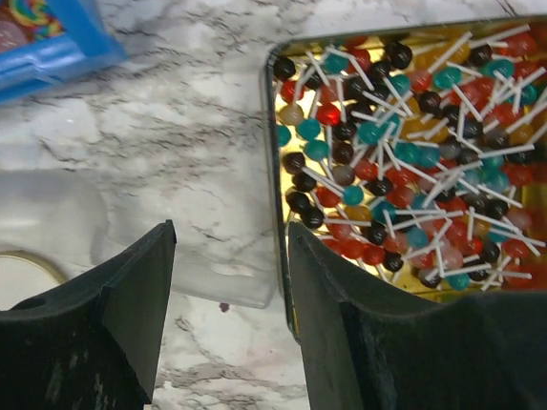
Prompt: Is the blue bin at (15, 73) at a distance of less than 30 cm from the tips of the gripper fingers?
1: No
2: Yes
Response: 2

